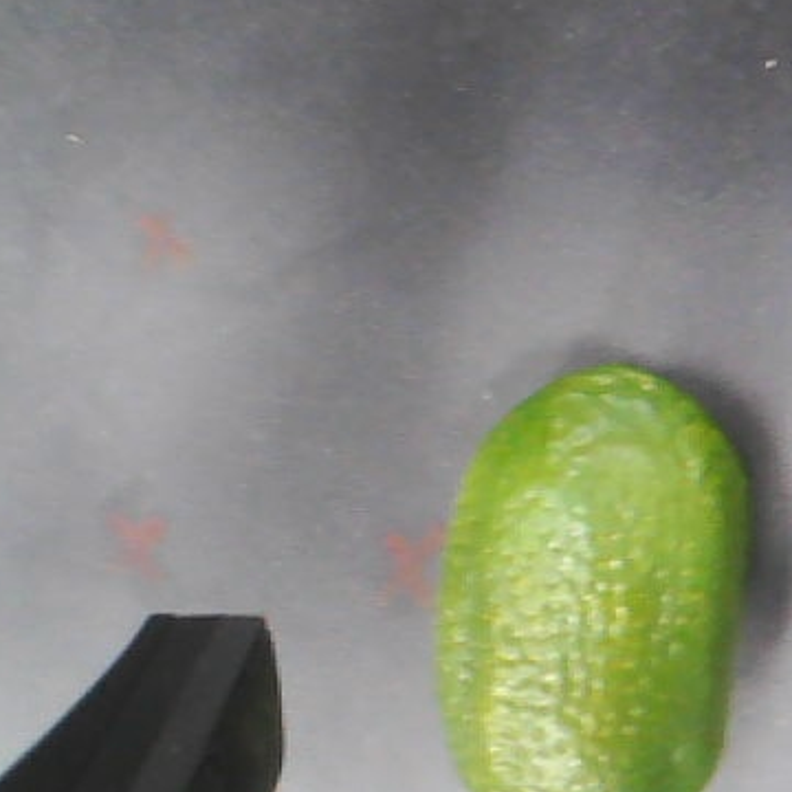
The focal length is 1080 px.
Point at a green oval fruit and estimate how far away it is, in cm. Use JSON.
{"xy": [599, 529], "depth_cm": 16.2}
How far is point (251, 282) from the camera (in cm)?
21.4
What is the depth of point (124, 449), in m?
0.216
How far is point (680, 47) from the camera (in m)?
0.208
